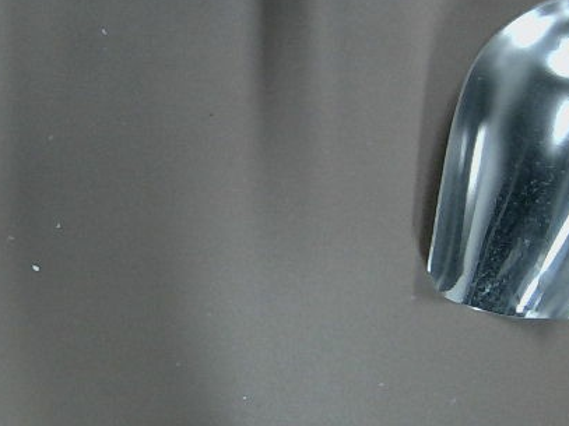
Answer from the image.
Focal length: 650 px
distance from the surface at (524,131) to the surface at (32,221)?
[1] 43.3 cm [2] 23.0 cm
2
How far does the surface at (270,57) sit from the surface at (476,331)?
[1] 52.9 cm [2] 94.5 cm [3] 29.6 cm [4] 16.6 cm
4
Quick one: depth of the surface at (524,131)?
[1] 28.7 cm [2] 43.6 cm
1
